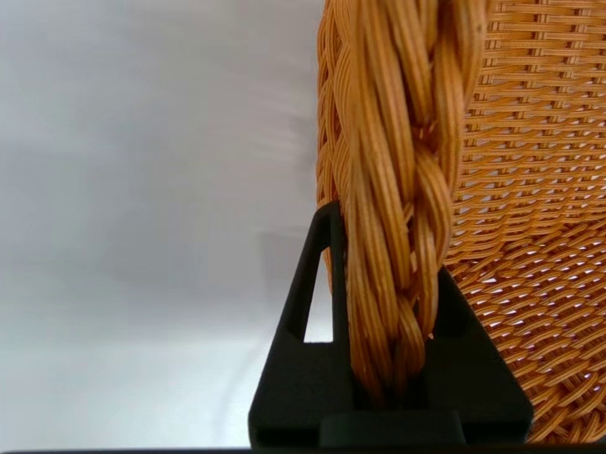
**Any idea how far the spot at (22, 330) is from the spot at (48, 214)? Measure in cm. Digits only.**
5.9

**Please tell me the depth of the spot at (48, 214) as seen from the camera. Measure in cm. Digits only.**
17.3

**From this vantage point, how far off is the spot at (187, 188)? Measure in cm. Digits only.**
19.2

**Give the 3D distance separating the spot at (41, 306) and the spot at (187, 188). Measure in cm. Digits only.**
8.2

